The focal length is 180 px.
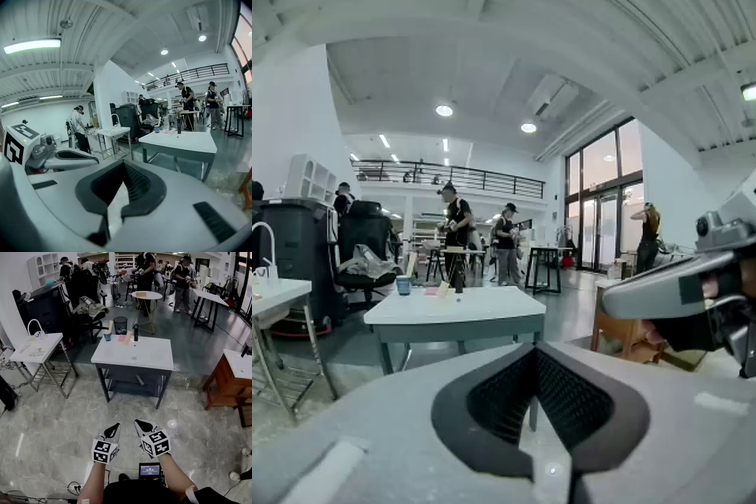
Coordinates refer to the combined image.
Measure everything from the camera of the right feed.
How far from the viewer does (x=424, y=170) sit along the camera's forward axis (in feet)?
20.253

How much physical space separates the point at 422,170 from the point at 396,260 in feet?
19.110

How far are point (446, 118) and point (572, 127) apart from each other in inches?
169.30

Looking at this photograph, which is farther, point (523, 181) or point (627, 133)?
point (523, 181)

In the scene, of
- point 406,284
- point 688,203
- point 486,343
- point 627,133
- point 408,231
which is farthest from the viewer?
point 408,231

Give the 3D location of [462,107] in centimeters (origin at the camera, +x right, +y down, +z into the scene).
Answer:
(-159.0, -484.5, 523.6)

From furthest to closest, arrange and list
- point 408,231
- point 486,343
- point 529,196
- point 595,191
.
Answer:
point 529,196 > point 408,231 > point 595,191 > point 486,343

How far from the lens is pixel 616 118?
3628 millimetres

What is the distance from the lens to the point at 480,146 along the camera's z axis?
6.526 metres

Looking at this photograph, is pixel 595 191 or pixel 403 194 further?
pixel 403 194

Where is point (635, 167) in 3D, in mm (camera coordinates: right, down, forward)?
(3205, -2197, 3533)

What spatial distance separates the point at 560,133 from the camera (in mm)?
5543

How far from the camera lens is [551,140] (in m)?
6.023

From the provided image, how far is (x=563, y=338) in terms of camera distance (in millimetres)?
1463

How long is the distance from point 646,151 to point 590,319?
3849 millimetres

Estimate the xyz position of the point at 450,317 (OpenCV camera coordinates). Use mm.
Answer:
(-205, 242, 655)

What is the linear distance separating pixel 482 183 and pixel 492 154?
1.256m

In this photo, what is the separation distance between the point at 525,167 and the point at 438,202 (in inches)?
143.24

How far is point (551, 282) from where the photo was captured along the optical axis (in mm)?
3480

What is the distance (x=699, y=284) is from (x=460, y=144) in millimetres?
7837

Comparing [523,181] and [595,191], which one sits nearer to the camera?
[595,191]

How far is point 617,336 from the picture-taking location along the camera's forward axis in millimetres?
1097

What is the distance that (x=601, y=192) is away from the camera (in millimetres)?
4684
